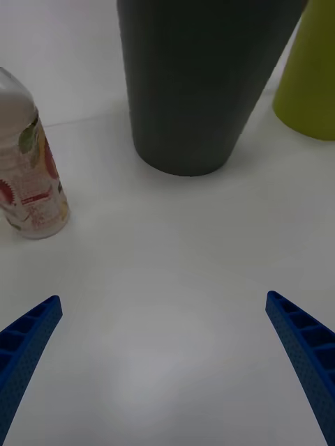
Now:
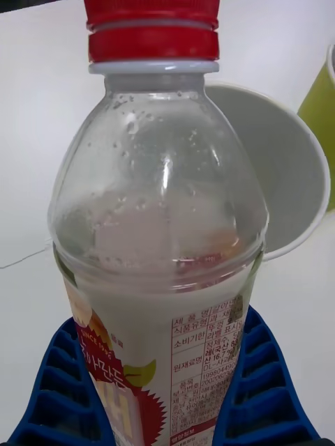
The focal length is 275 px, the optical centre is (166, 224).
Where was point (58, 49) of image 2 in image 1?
[83, 6]
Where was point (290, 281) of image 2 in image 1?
[295, 189]
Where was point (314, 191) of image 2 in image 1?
out of view
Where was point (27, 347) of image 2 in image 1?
out of view
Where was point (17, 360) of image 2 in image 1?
out of view
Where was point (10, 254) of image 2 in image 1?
out of view
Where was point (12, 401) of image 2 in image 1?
out of view
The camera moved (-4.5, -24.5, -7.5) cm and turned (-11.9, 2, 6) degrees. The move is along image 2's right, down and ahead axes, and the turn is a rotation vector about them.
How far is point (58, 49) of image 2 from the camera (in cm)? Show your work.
In image 1: (83, 6)
Lens distortion: small
Corrected for the turn = (83, 6) rotated by (11.9, -2, -6) degrees = (21, -98)
Parallax in y = -98 - 49 = -147 px
Pixels from centre = -98 - 224 = -322 px
Depth = (focal length * move down - pixels from centre * move ahead) / parallax = (275 * (-24.5) - (-322) * (-7.5)) / (-147) = (-6737.5 - 2415) / (-147) = -9152.5 / (-147) = 62.3 cm
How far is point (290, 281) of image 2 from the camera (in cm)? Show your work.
In image 1: (295, 189)
Lens distortion: small
Corrected for the turn = (295, 189) rotated by (11.9, -2, -6) degrees = (283, 116)
Parallax in y = 116 - 281 = -165 px
Pixels from centre = 116 - 224 = -108 px
Depth = (focal length * move down - pixels from centre * move ahead) / parallax = (275 * (-24.5) - (-108) * (-7.5)) / (-165) = (-6737.5 - 810) / (-165) = -7547.5 / (-165) = 45.7 cm
